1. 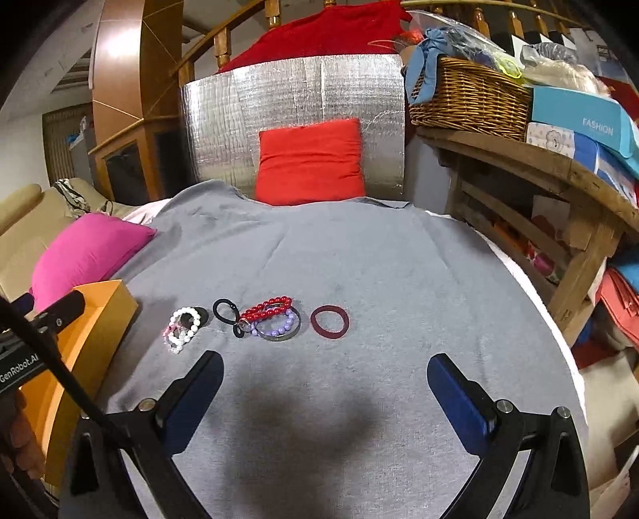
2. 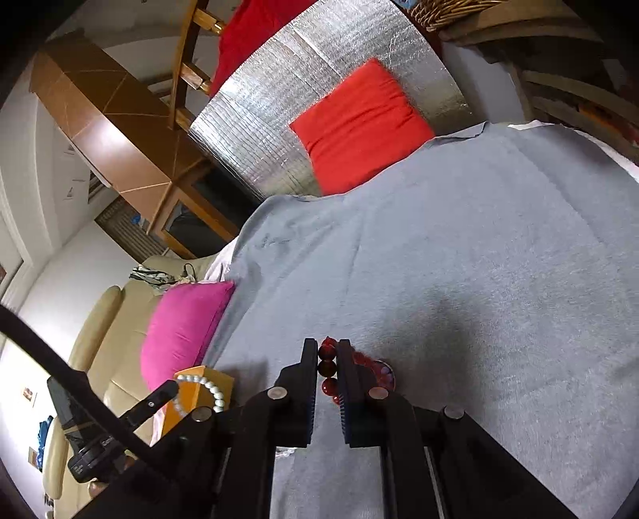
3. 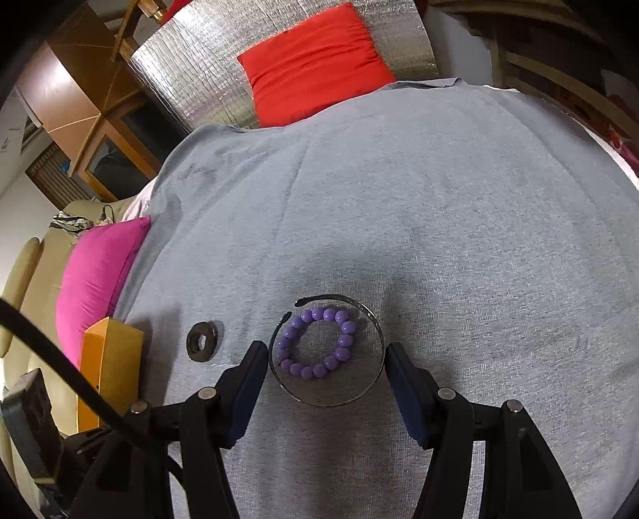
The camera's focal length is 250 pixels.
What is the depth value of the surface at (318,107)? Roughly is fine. 50 centimeters.
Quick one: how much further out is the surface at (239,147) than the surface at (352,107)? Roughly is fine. 8 centimeters.
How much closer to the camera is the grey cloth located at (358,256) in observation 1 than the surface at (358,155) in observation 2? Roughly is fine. 20 centimeters.
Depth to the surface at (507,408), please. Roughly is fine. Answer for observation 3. 6 centimeters.
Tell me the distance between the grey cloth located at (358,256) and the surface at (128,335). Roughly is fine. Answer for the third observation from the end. 44 centimeters.
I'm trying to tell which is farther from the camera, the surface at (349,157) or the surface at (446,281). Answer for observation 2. The surface at (349,157).
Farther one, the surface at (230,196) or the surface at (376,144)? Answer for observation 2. The surface at (230,196).
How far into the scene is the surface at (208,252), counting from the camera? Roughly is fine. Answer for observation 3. 31 centimeters.
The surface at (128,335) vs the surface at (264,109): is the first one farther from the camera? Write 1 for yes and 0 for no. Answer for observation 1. 0
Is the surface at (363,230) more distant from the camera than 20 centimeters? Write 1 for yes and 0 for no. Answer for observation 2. 1
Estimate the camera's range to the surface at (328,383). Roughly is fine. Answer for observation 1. 24 centimeters.
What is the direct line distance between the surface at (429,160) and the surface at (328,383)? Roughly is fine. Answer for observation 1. 104 centimeters.
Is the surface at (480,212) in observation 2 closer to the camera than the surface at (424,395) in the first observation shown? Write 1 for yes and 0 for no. 0
